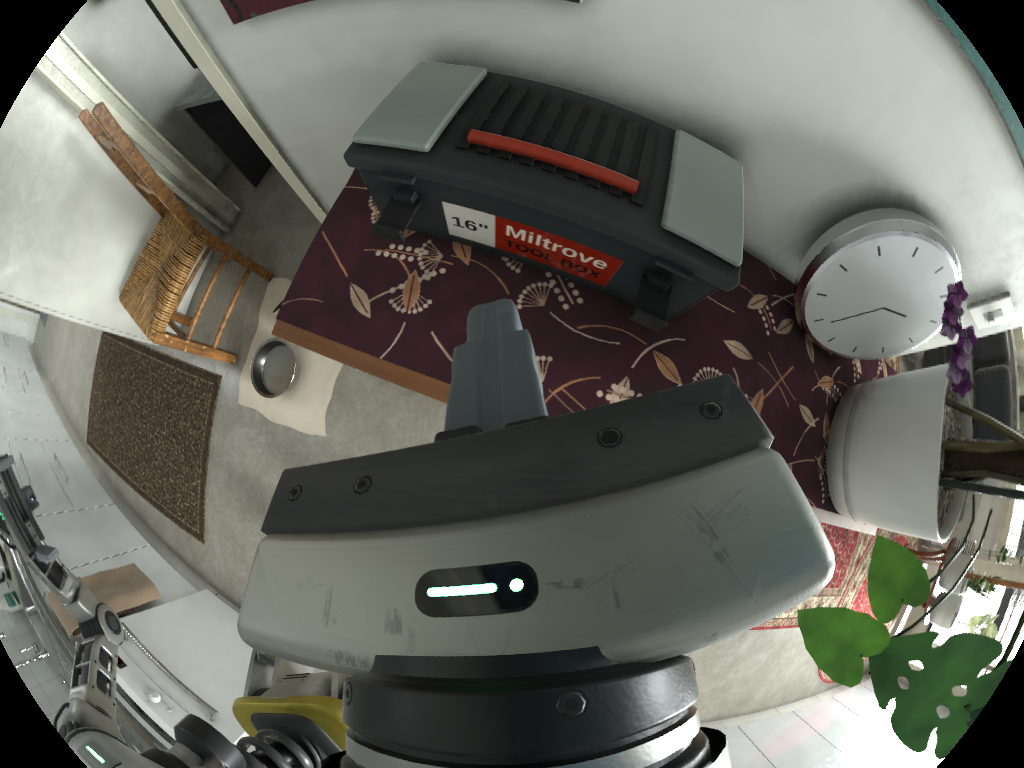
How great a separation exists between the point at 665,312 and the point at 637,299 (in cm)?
3.3

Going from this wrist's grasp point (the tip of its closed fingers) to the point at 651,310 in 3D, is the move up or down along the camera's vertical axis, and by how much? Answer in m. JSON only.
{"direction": "up", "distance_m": 0.046}

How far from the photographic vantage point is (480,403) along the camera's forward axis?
0.311 feet

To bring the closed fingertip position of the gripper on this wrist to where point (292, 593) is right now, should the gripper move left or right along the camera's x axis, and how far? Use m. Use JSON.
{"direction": "left", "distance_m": 0.034}

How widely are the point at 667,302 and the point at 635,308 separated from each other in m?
0.039

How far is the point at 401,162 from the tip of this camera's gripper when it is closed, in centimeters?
23.3

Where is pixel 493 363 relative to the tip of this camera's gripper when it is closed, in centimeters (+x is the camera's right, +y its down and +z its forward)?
(0.1, 2.1, -4.1)

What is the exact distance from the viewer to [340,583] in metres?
0.048

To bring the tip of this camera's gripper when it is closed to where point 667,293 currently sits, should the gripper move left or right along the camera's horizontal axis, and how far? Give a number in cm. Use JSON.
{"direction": "right", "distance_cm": 16.7}

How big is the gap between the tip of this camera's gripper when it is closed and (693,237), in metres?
0.223

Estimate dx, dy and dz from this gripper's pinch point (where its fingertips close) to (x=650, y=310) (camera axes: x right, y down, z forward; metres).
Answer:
(0.145, -0.046, 0.169)

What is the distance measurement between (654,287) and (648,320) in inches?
1.54

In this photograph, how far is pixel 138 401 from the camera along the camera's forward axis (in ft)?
3.449

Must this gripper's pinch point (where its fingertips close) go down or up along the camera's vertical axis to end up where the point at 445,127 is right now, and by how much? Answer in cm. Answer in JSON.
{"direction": "up", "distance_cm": 22.1}

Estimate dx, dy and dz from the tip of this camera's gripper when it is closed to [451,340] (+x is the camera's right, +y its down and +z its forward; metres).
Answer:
(-0.064, -0.023, 0.248)

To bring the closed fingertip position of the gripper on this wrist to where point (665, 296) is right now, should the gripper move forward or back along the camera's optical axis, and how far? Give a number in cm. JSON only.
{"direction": "forward", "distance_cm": 17.2}

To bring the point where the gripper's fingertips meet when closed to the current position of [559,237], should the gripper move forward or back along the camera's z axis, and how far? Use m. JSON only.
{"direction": "forward", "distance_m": 0.176}

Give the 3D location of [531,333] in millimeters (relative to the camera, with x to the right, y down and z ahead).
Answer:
(23, -60, 404)

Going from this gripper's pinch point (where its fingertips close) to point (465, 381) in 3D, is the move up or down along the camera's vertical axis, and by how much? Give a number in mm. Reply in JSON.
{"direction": "down", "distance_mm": 27}

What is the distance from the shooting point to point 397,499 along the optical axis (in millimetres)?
61
